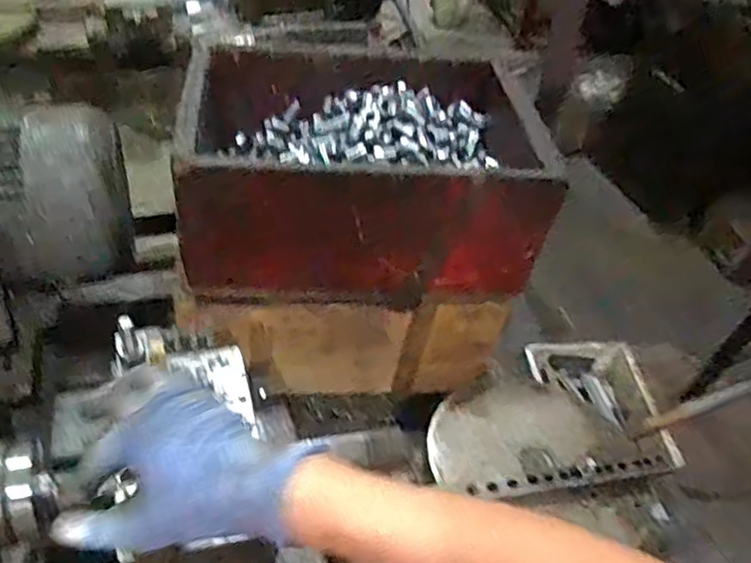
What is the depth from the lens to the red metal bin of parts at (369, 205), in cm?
68.5
